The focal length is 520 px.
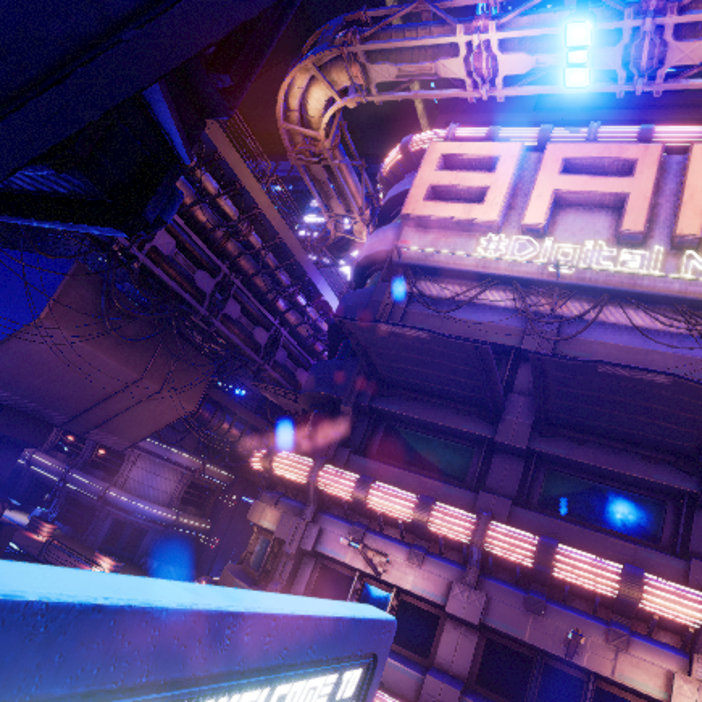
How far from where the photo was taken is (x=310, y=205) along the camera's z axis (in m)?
63.5

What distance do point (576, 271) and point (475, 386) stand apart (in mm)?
4686

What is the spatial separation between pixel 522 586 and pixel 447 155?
1384cm

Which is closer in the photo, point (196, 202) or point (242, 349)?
point (196, 202)

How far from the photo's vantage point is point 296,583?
15.4 metres

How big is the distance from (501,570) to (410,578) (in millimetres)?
2395

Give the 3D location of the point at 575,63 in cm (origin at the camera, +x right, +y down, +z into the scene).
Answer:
(221, -283, 511)

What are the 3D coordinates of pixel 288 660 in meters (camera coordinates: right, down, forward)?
(-0.31, 1.52, 2.53)

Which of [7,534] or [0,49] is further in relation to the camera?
[7,534]

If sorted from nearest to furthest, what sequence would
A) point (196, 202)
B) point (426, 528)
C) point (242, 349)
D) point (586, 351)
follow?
point (426, 528) → point (586, 351) → point (196, 202) → point (242, 349)

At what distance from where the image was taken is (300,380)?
30.5m

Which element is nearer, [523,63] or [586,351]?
[586,351]

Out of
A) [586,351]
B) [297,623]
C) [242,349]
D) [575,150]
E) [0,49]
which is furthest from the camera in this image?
[242,349]

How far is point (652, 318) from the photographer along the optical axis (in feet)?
48.0

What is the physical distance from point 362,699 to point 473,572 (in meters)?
10.5

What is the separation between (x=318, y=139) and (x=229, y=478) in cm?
3221

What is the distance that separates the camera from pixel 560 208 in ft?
53.6

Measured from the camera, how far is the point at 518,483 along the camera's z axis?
1452 centimetres

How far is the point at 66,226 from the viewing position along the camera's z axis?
9.08ft

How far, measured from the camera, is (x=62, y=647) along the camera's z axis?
1.36m

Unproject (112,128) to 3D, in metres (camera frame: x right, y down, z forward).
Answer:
(-1.13, -1.06, 2.45)

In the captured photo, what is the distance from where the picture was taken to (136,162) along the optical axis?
2.60 m

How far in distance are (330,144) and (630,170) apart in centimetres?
1353
